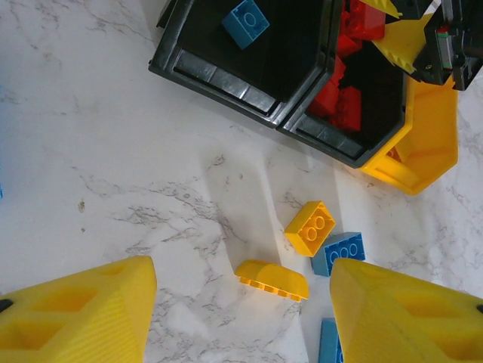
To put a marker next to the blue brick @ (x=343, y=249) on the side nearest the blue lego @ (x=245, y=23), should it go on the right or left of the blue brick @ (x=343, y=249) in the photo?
left
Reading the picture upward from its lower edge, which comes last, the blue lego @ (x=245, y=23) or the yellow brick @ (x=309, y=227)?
the blue lego
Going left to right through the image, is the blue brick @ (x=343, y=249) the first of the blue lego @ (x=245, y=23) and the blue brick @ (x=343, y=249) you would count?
no
